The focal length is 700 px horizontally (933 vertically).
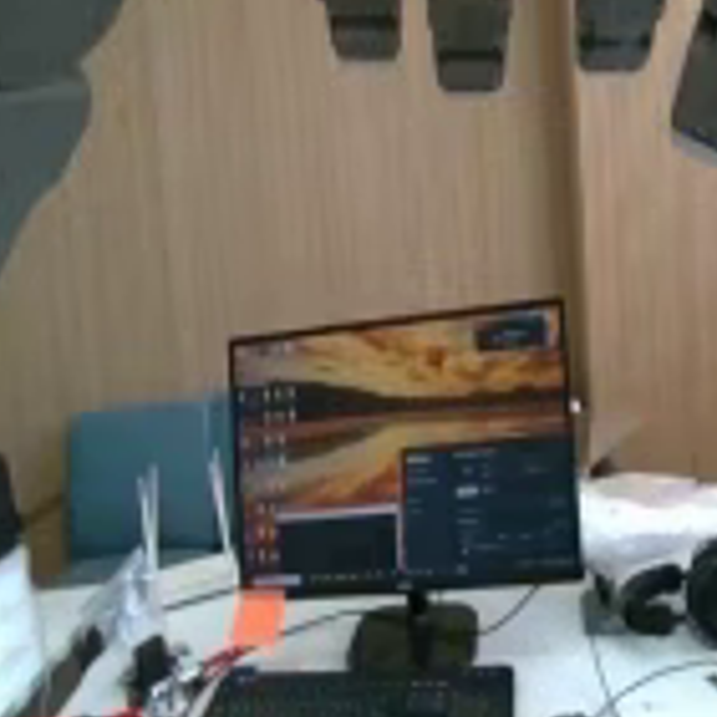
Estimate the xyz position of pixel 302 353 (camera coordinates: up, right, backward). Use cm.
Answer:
(0.7, -8.7, -111.9)

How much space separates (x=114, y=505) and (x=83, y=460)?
0.17 meters

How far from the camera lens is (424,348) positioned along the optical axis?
3.525 feet

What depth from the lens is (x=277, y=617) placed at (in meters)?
1.10

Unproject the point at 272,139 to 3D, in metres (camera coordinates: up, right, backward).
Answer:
(0.640, -0.332, -2.719)

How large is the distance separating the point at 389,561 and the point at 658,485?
513mm

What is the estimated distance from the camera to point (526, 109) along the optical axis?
2.64m

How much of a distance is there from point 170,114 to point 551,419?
2136 millimetres

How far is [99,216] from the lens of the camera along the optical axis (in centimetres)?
278.8

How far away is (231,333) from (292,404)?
171.5 cm

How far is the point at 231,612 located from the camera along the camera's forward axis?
51.62 inches

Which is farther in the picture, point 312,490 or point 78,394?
point 78,394

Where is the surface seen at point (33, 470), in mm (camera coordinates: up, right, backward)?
(-331, -1280, -2863)

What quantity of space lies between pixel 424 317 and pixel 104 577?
172.8cm

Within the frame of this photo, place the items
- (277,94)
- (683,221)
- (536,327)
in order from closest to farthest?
(536,327) → (683,221) → (277,94)

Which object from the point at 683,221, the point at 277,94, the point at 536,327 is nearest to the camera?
the point at 536,327

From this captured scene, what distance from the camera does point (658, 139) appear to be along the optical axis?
238.4cm

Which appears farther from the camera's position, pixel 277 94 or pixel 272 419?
pixel 277 94

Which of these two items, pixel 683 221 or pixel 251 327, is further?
pixel 251 327

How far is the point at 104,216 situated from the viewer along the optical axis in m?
2.79

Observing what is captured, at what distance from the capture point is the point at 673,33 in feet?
7.72

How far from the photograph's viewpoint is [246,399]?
1.14 m

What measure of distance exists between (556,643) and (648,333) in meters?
1.63
